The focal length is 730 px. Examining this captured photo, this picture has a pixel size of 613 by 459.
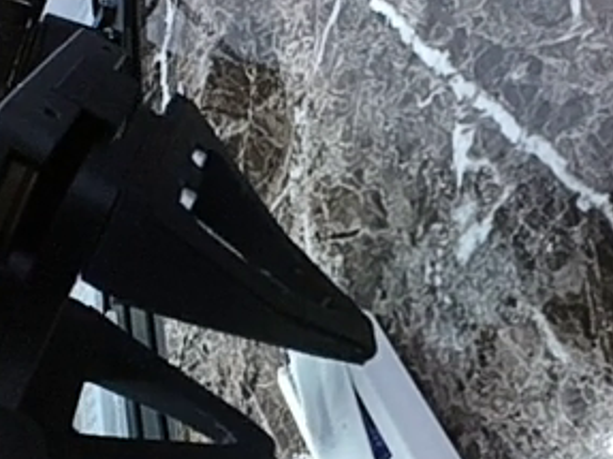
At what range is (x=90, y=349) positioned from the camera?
0.20 m

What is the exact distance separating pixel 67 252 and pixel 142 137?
0.03 metres

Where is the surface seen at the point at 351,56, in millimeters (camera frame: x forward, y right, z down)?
(281, 17, -68)

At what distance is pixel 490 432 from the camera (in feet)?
0.62

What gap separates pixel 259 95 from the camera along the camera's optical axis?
13.26 inches

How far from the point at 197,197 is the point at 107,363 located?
0.192ft

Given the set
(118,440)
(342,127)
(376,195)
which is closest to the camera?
(118,440)

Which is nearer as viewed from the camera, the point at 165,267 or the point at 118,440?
the point at 165,267

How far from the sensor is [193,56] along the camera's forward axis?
16.38 inches

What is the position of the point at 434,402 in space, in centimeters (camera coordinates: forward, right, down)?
(20.8, 3.7, 5.1)

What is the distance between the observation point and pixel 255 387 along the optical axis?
289mm

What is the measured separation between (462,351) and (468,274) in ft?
0.07

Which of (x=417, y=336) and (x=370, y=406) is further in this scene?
(x=417, y=336)

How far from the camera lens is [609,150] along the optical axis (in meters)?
0.17

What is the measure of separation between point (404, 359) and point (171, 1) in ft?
1.12

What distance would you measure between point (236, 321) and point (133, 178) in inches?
1.49

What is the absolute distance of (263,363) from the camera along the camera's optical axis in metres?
0.29

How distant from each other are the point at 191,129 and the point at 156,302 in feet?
0.16

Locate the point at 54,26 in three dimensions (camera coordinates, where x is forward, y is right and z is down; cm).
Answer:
(48.3, -17.9, -14.2)

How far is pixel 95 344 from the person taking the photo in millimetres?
198

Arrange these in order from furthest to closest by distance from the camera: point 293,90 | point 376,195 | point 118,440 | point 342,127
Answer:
point 293,90 → point 342,127 → point 376,195 → point 118,440

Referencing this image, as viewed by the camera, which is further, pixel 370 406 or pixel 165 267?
pixel 370 406

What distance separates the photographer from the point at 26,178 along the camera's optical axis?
0.13m
